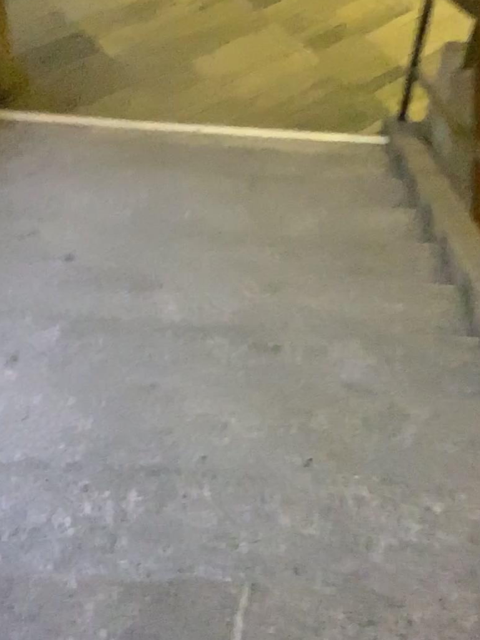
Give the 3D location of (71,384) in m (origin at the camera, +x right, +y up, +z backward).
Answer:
(-0.41, -0.16, -2.43)

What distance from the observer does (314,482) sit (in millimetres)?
2151

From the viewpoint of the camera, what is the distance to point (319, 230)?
11.6 ft

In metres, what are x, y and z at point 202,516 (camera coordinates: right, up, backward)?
(-0.08, -0.40, -2.02)

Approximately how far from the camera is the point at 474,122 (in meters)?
3.90

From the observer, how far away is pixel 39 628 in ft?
5.57

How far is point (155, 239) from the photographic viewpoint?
3.33 metres

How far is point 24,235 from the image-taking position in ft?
10.8

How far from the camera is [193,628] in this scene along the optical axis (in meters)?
1.72

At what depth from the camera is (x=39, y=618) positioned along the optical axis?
171cm

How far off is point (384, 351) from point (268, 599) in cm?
109

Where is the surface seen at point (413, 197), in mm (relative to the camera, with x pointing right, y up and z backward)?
(680, 481, -3880)

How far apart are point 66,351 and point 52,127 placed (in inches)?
84.0

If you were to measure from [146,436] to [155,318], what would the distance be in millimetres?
621

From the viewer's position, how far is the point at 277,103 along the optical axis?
4.84 metres
